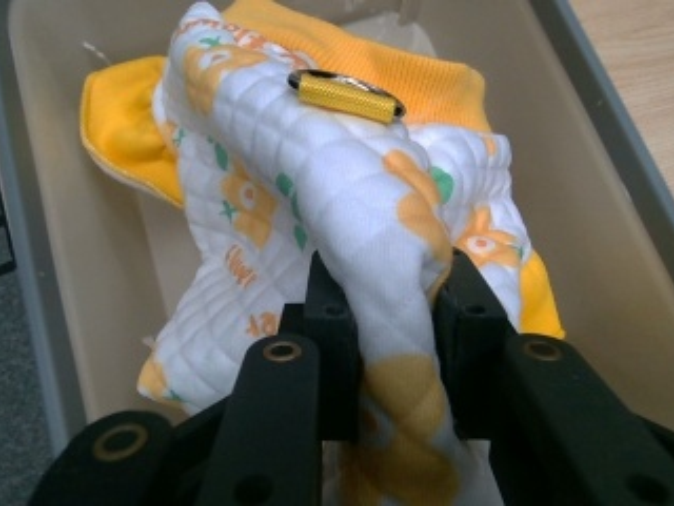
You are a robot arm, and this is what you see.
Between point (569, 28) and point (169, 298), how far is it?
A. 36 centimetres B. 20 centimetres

B

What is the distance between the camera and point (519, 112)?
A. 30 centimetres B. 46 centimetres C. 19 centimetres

C

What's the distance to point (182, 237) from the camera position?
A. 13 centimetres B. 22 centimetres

B

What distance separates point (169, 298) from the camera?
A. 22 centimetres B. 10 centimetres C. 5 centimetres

A

